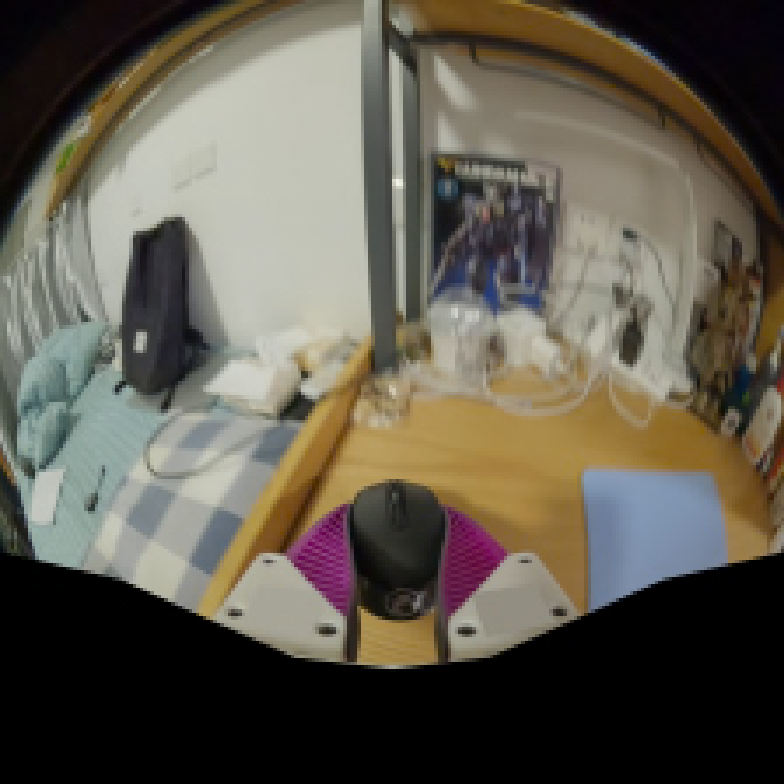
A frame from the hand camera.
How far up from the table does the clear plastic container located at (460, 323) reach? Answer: 10.4 cm.
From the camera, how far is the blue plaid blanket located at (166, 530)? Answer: 25.4 cm.
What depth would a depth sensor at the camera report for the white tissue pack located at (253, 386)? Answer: 48.1 cm.
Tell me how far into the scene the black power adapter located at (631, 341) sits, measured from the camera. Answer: 34.6 cm.
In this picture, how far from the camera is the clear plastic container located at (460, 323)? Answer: 37.0 cm.
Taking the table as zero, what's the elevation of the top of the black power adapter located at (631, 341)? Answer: 10.5 cm.
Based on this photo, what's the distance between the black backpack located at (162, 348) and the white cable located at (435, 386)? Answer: 68.3 cm.
